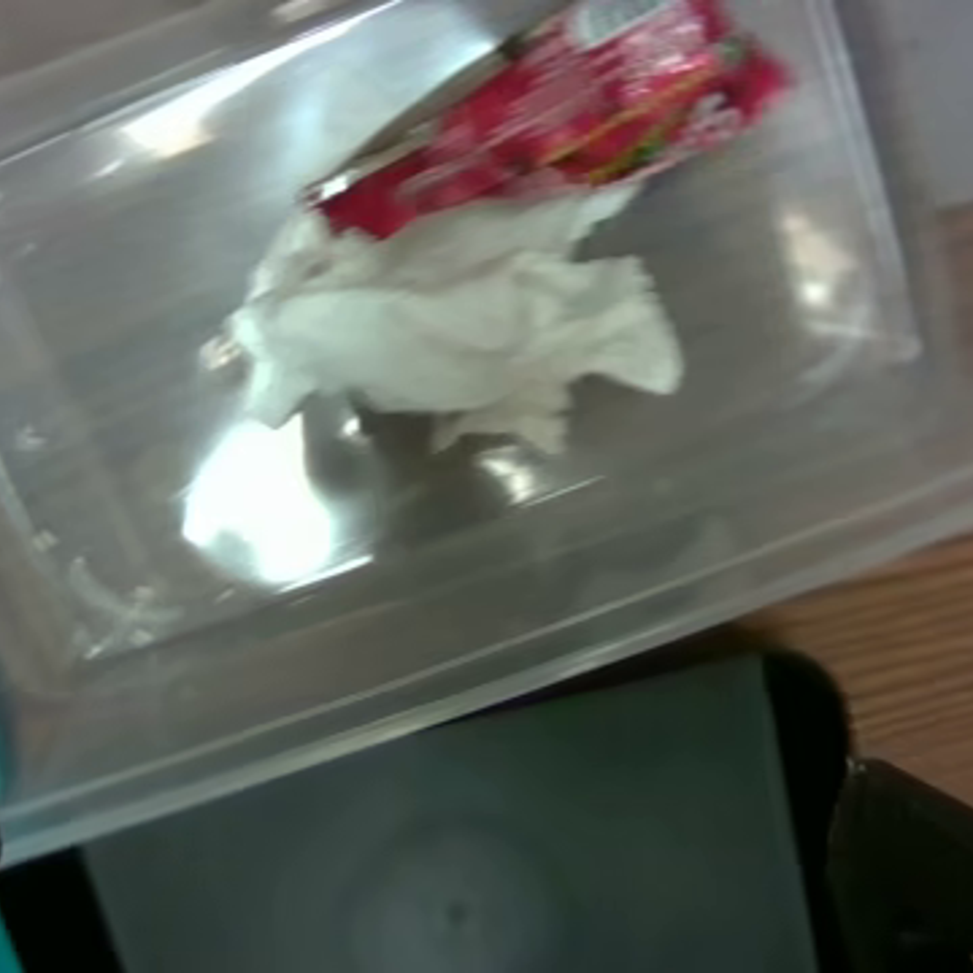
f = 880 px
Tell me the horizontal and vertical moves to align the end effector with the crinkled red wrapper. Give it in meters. 0.061 m to the right, then 0.072 m up.
